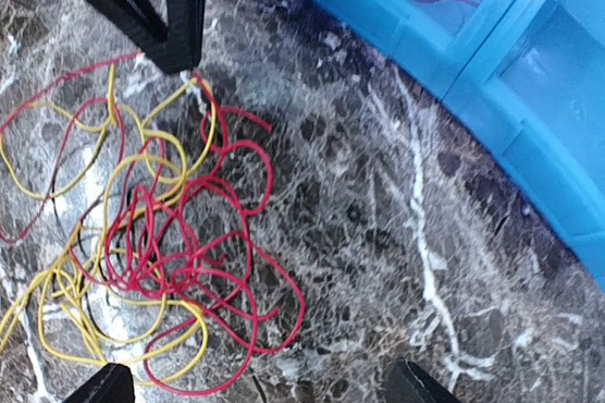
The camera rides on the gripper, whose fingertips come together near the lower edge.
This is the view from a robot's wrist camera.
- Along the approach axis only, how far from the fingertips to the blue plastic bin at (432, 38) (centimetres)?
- Close to 12.0 centimetres.
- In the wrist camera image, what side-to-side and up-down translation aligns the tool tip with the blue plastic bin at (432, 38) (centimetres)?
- 8.7 centimetres right and 8.9 centimetres up should do it.
